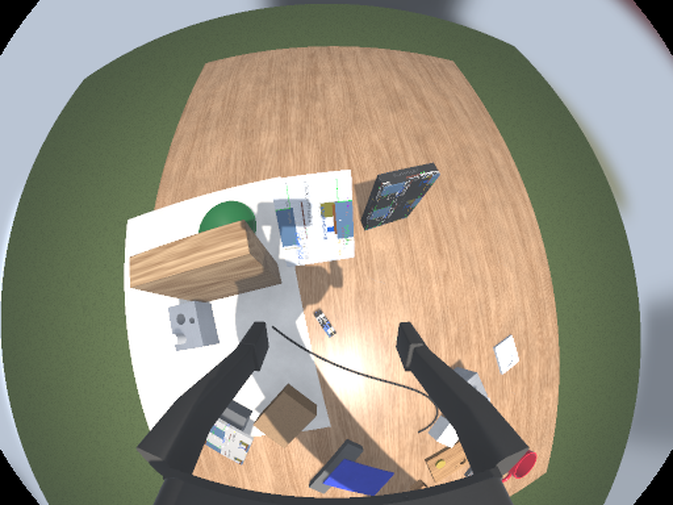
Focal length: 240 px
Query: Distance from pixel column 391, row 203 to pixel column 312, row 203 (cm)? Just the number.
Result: 12.8
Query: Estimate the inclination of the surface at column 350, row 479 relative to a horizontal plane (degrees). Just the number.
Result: 11
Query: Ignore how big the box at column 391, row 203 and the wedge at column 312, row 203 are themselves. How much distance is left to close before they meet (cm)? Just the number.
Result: 2.5
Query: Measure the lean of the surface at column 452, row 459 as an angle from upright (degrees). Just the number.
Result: 88
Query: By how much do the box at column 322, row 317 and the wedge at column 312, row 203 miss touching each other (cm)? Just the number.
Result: 8.7
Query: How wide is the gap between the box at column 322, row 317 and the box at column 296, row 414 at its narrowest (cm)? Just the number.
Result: 11.5
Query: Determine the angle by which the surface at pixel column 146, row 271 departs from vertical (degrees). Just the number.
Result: 90
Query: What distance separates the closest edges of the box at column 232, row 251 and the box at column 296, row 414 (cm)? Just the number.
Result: 18.1
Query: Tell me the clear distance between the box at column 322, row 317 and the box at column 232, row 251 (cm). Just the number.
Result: 8.1
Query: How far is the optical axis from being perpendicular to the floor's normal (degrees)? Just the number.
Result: 74
